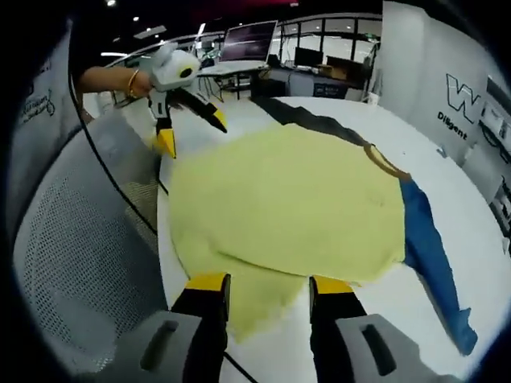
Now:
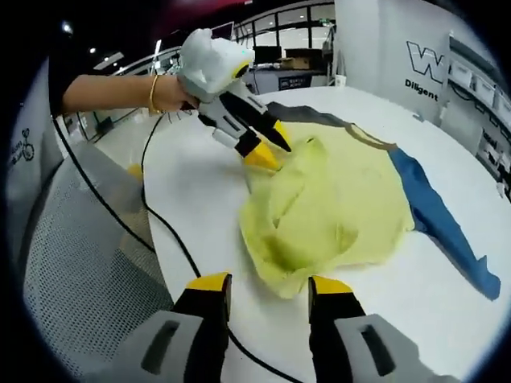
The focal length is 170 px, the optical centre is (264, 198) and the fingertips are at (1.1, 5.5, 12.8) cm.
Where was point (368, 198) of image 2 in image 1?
[364, 220]
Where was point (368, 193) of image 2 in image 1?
[366, 215]
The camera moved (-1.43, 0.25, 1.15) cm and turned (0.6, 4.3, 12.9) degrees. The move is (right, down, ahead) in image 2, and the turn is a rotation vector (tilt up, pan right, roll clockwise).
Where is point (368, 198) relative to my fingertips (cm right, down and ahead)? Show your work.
Same point in image 1: (364, 220)
Lens distortion: significant, but it mostly cancels in the depth
With the camera's turn undone = (364, 220) rotated by (-0.6, -4.3, -12.9) degrees = (350, 200)
Parallax in x = 350 - 368 = -18 px
Pixels from centre = 350 - 264 = 86 px
Depth = (focal length * move right - pixels from centre * move ahead) / parallax = (170 * (-1.43) - 86 * 1.15) / (-18) = (-243.1 - 98.9) / (-18) = -342 / (-18) = 19.0 cm
Right of the camera: about 13.3 cm
Down from the camera: about -0.1 cm
Offset = (right, down, depth) - fingertips = (13.3, -0.1, 19.0) - (1.1, 5.5, 12.8) = (12.2, -5.6, 6.2) cm
Between the fingers? no
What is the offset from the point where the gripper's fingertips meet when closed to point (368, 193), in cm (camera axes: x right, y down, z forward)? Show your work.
Same point in image 1: (366, 215)
Lens distortion: significant, but it mostly cancels in the depth
With the camera's turn undone = (366, 215) rotated by (-0.6, -4.3, -12.9) degrees = (351, 195)
Parallax in x = 351 - 368 = -17 px
Pixels from centre = 351 - 264 = 87 px
Depth = (focal length * move right - pixels from centre * move ahead) / parallax = (170 * (-1.43) - 87 * 1.15) / (-17) = (-243.1 - 100.05) / (-17) = -343.15 / (-17) = 20.2 cm
Right of the camera: about 14.3 cm
Down from the camera: about -0.7 cm
Offset = (right, down, depth) - fingertips = (14.3, -0.7, 20.2) - (1.1, 5.5, 12.8) = (13.2, -6.2, 7.4) cm
Between the fingers? no
